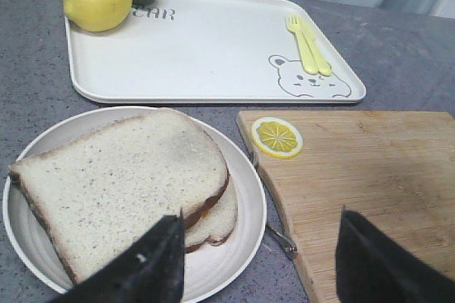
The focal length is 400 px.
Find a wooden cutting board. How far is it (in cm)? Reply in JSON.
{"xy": [409, 170], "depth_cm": 46.2}
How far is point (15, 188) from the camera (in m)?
0.30
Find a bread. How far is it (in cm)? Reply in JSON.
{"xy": [99, 189], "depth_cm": 28.9}
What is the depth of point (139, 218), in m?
0.28
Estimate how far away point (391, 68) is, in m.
0.67
